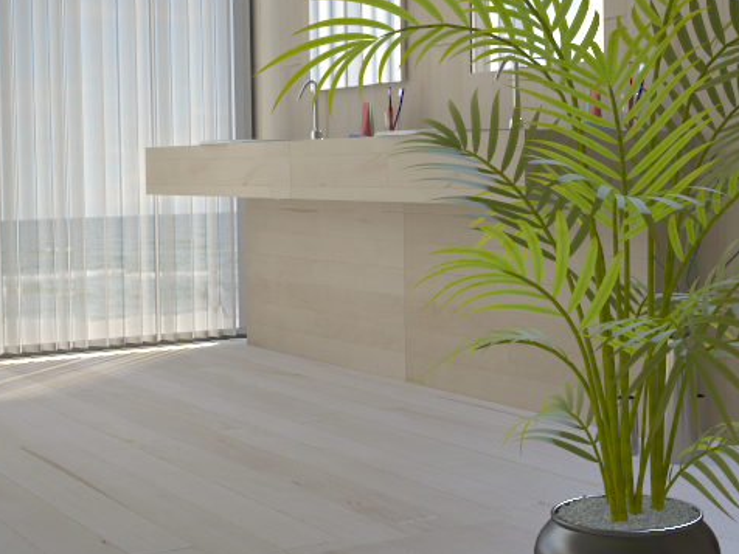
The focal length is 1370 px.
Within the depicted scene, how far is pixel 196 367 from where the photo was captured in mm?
4903

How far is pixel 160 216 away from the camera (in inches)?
213

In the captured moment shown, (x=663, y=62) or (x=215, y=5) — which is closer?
(x=663, y=62)

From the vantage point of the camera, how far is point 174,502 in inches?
115

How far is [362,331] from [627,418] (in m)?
2.85

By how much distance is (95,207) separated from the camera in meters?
5.25

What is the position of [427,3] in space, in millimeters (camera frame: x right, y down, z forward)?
(80, -375, 1875)

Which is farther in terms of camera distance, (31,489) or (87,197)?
(87,197)

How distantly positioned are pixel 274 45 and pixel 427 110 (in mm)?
1174

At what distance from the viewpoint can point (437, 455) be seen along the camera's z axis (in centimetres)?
330

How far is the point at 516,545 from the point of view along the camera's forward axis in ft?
8.21

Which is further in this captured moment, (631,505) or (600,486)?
(600,486)

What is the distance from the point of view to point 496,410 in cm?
389

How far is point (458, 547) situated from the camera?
8.22 feet

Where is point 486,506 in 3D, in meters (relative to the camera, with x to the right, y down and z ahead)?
(0.24, 0.47, 2.80)

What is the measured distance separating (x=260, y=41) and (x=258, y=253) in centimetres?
88

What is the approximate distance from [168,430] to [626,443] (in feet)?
6.77

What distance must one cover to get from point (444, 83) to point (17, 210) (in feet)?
5.63

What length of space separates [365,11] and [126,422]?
173 centimetres

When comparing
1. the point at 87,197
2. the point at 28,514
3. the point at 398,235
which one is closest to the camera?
the point at 28,514

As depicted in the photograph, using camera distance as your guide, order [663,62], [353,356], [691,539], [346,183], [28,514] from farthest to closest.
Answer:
[353,356]
[346,183]
[663,62]
[28,514]
[691,539]

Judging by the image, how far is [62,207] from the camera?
517 cm

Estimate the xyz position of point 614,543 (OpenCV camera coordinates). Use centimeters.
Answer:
(32, 35, 179)
